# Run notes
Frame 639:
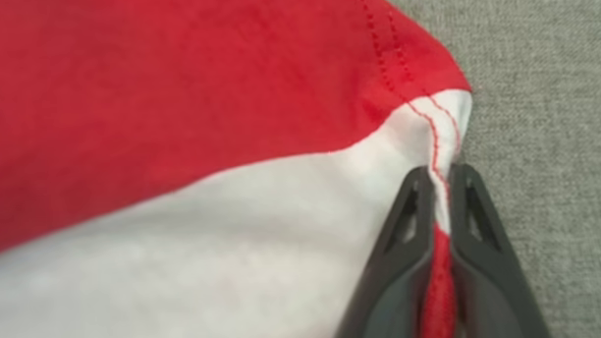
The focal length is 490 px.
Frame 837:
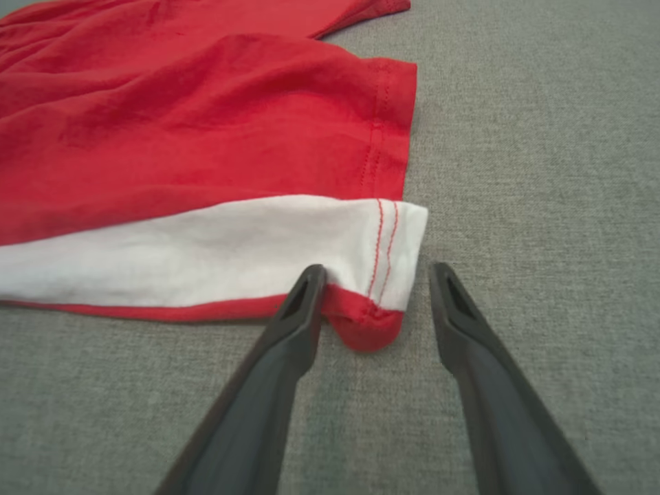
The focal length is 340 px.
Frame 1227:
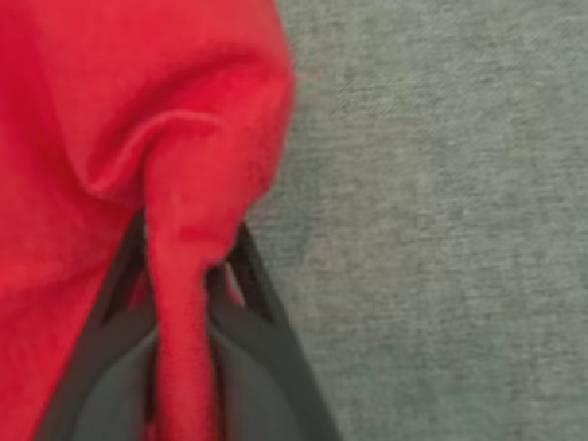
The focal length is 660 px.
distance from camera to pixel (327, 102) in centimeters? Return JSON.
{"estimate_cm": 14.2}

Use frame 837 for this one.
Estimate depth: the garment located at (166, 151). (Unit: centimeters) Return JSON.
{"estimate_cm": 16.6}

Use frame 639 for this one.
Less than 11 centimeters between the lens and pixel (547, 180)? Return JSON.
{"estimate": true}

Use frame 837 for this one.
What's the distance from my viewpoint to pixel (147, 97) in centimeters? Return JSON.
{"estimate_cm": 17.3}

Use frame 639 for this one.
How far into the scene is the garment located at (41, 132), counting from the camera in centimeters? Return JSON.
{"estimate_cm": 11.1}

